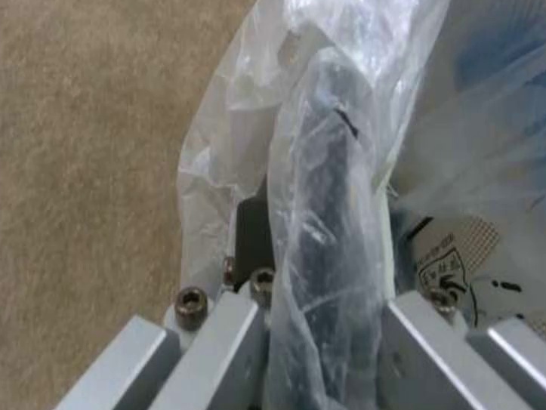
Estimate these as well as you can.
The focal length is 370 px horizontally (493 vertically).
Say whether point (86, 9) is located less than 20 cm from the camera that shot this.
No.

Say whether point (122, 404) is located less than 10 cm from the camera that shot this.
Yes.

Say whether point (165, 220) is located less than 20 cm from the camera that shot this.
No.

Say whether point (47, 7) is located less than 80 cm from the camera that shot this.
Yes.

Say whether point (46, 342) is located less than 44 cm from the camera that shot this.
Yes.

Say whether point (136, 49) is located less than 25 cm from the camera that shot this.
No.

